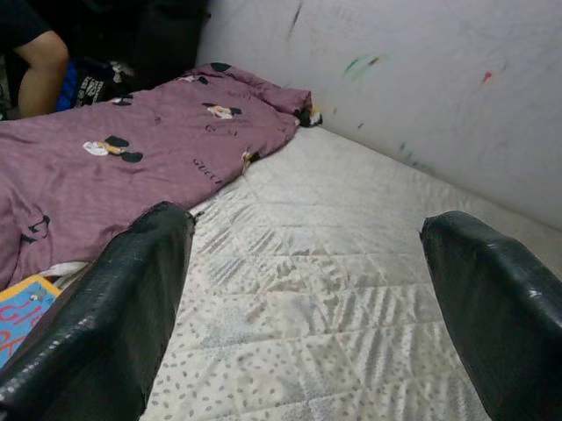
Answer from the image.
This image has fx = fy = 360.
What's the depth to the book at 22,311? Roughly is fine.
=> 0.47 meters
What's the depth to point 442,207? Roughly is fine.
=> 1.18 meters
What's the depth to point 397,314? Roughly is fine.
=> 0.69 meters
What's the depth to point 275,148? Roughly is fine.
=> 1.15 meters
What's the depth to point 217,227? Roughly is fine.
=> 0.75 meters
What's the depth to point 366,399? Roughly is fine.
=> 0.52 meters
